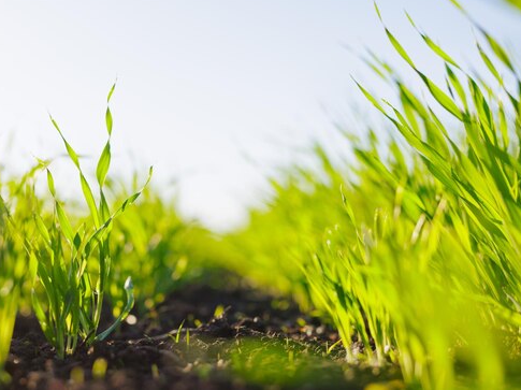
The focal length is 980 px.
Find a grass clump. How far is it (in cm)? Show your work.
Pixel: (76, 261)
Endpoints: (66, 354), (113, 87)
Span in pixels = sqrt((113 - 66)^2 + (354 - 87)^2) = 271 px
Real span: about 18.0 cm
Distance from the camera = focal length * real span / span in pixels = 980 * 18.0 / 271 = 65.1 cm
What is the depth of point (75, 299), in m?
0.644
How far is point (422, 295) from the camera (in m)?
0.507
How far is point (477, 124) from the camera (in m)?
0.596
